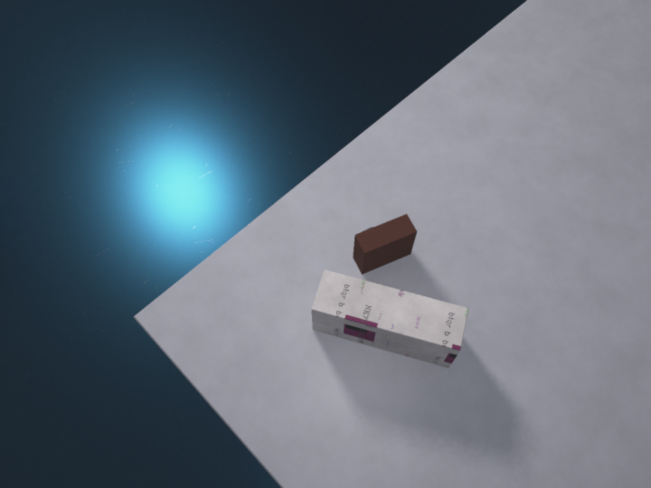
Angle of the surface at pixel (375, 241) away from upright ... 89°
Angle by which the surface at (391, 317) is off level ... 0°
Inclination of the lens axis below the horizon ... 63°
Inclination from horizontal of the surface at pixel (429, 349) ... 90°
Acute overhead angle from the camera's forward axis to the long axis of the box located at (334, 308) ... 73°
